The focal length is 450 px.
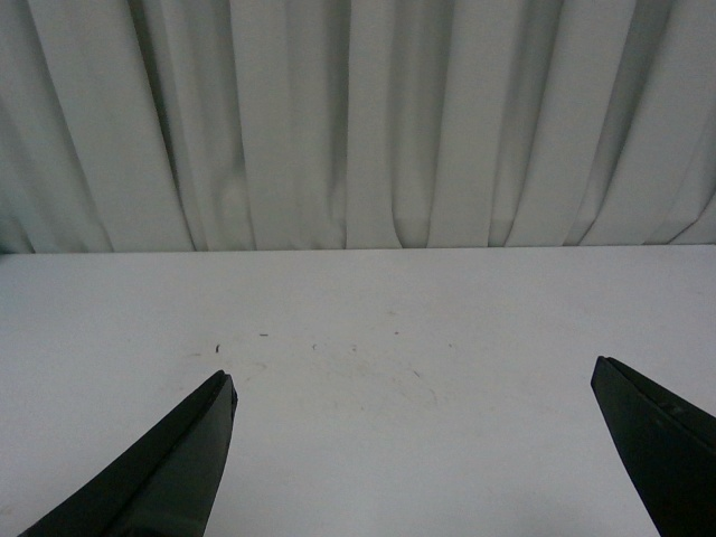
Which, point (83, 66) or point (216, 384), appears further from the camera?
point (83, 66)

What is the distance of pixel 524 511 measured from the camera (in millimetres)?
340

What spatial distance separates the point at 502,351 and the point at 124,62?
1.775 ft

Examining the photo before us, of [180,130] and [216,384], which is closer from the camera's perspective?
[216,384]

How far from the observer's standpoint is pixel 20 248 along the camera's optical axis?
2.133ft

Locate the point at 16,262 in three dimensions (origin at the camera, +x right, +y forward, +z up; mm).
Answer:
(-535, 689, 18)

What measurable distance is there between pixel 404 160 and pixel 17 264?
0.616 meters

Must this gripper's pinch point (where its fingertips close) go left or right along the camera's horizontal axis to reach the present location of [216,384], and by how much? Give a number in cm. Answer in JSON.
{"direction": "left", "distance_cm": 3.7}

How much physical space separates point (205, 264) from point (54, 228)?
0.690 ft

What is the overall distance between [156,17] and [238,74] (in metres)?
0.105

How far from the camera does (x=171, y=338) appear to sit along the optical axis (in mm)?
541

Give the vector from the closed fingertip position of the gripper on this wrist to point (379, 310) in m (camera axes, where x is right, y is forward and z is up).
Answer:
(0.020, 0.488, -0.026)

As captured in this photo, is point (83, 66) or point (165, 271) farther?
point (165, 271)

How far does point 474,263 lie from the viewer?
2.176 feet

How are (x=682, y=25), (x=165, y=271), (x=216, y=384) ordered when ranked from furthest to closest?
(x=165, y=271) > (x=682, y=25) > (x=216, y=384)

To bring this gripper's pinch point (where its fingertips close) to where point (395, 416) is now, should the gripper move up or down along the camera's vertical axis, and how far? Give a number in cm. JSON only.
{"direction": "down", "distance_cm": 11.3}

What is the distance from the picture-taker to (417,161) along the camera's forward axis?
23.29 inches

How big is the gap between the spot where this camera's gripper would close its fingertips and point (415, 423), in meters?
0.337

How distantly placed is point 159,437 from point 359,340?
455mm

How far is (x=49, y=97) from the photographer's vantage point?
0.527 m

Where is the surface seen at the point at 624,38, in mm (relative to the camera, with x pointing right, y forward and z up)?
(300, 496, 265)

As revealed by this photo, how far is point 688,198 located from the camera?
0.608 m

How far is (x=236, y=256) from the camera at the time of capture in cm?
68.0

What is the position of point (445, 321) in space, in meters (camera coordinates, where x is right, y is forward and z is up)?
(0.111, 0.568, -0.061)

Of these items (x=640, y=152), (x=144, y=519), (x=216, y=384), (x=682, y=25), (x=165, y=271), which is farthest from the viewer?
(x=165, y=271)

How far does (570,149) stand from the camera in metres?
0.580

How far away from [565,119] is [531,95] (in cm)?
5.6
